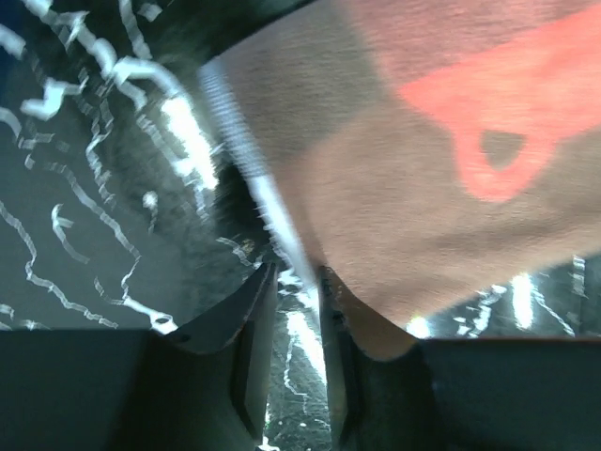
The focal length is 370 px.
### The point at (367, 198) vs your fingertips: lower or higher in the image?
Higher.

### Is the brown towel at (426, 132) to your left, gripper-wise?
No.

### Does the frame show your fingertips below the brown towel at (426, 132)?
Yes.

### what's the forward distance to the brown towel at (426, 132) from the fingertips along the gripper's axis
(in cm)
3.4 cm.

